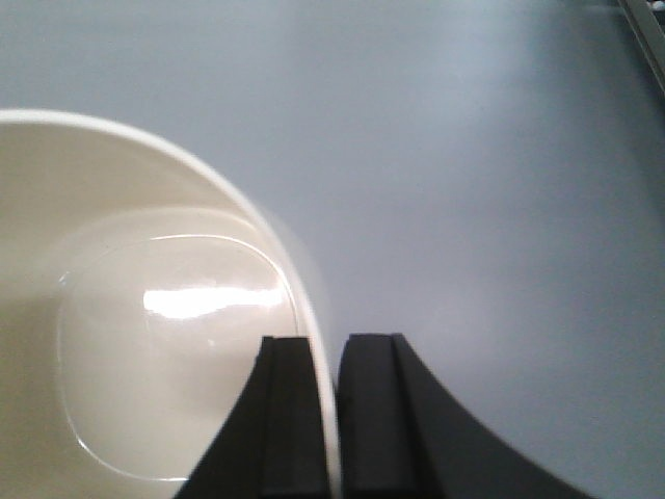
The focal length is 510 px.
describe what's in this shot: A close view of a glossy off-white bowl or cup with its rim between two black gripper fingers, over a plain grey surface.
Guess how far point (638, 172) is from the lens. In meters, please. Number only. 1.36
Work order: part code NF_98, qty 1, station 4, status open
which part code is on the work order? NF_98
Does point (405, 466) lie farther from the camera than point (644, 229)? Nope.
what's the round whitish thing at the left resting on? a grey surface
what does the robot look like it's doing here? gripping a bowl or cup by its rim
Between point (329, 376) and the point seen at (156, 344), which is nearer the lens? point (329, 376)
